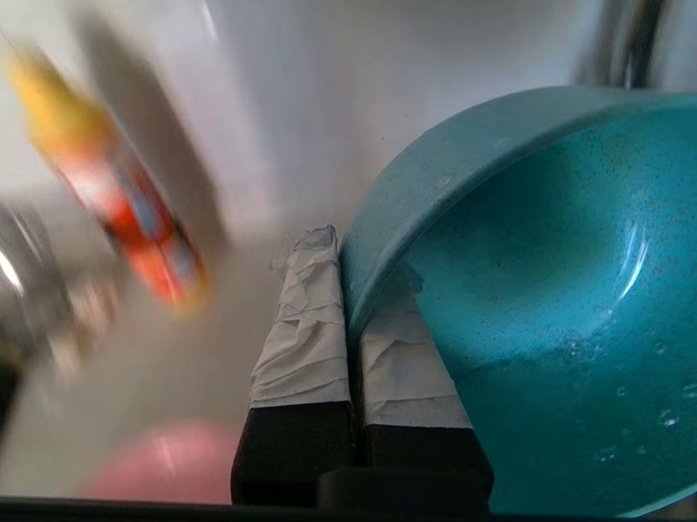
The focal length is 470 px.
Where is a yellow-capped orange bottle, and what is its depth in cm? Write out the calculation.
Position in the image: (109, 188)
Opposite edges: (76, 197), (133, 151)
Apparent size = √((133 - 76)² + (197 - 151)²) = 73 px
Physical size ≈ 5.8 cm
Depth = focal length × physical size / apparent size = 470 × 5.8 / 73 = 37.3 cm
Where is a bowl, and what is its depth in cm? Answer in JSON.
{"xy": [553, 291], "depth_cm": 17.7}
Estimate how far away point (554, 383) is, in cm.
17.5
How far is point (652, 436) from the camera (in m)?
0.154
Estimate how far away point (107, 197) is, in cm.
37.5
